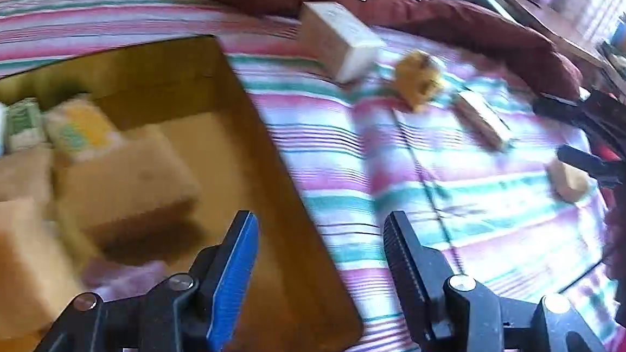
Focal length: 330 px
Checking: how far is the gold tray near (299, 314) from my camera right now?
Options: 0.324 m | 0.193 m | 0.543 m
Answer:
0.193 m
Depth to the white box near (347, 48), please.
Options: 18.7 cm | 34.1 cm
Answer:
34.1 cm
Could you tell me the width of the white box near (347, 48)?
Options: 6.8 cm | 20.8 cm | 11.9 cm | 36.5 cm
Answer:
6.8 cm
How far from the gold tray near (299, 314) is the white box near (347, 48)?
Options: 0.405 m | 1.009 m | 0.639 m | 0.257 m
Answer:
0.257 m
